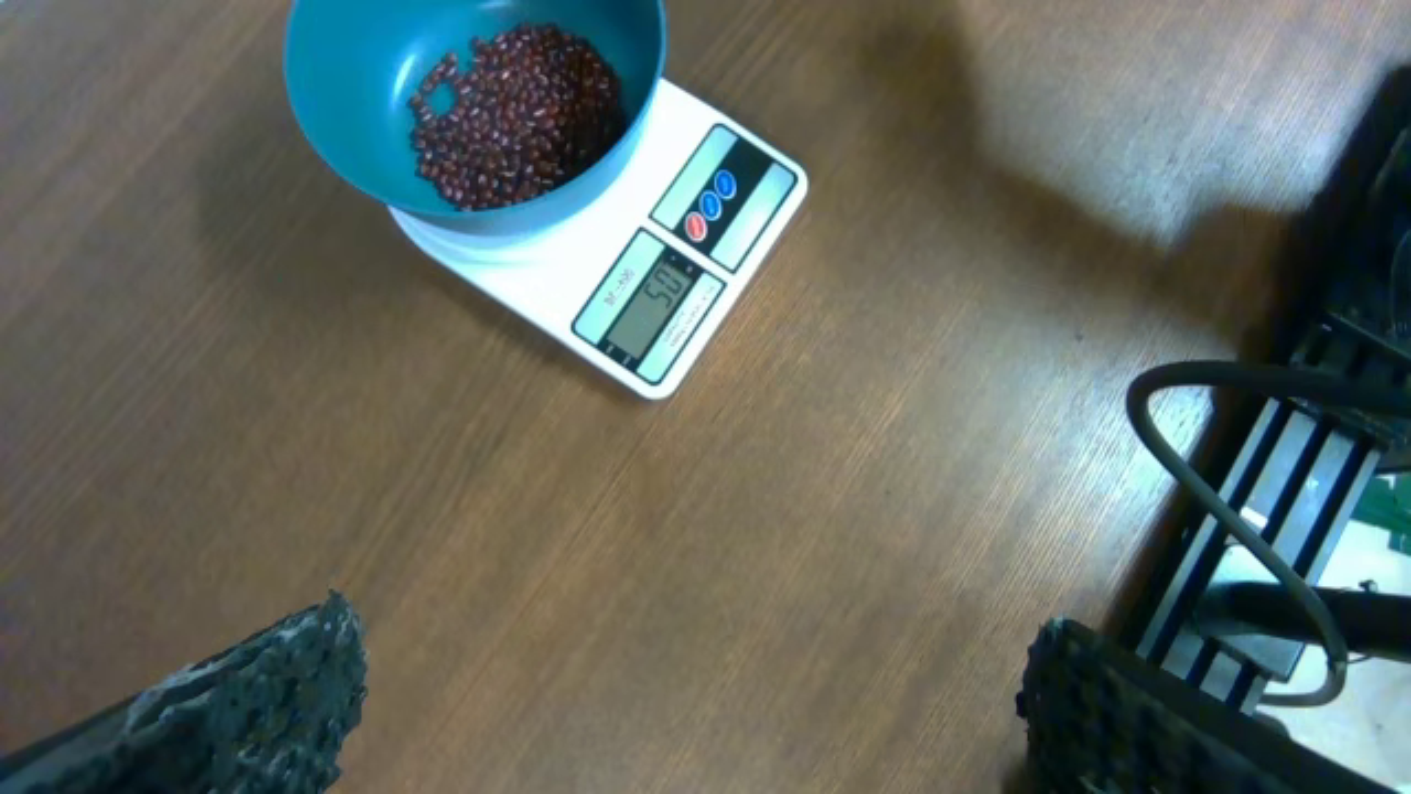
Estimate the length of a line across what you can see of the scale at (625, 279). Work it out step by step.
Physical span: about 15.4 cm
Opposite edges: (524, 316), (677, 87)
Span in the image = sqrt((677 - 524)^2 + (316 - 87)^2) = 275 px
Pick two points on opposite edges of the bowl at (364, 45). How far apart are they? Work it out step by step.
Physical span: about 15.7 cm
Opposite edges: (296, 117), (644, 117)
Span in the image = 644 - 296 = 348 px
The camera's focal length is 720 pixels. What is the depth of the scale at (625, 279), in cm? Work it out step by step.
Depth = focal length * physical span / span in the image = 720 * 15.4 / 275 = 40.3 cm
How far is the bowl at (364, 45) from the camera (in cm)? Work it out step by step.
Depth = focal length * physical span / span in the image = 720 * 15.7 / 348 = 32.5 cm
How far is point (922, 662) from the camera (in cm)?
36.2
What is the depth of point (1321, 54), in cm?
42.4
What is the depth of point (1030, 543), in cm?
37.3
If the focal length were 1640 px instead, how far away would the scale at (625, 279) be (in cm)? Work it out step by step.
Depth = focal length * physical span / span in the image = 1640 * 15.4 / 275 = 91.8 cm
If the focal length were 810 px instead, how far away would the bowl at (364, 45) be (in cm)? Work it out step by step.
Depth = focal length * physical span / span in the image = 810 * 15.7 / 348 = 36.5 cm
